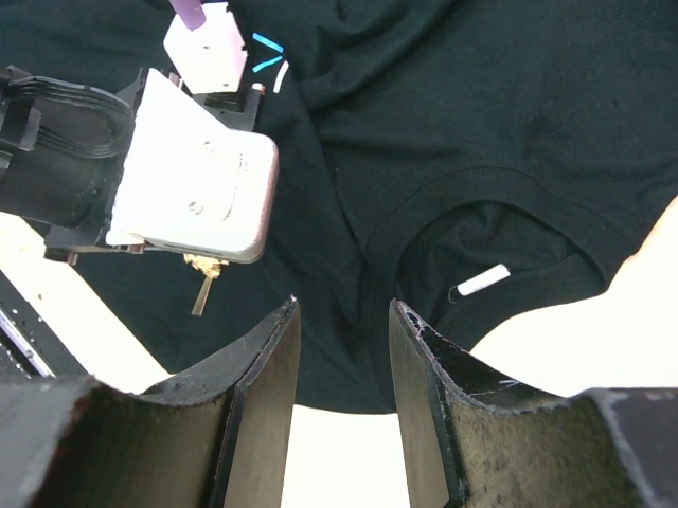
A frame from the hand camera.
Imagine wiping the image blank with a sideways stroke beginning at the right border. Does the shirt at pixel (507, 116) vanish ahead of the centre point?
Yes
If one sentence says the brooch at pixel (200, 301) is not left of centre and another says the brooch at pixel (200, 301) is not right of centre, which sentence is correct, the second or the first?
The second
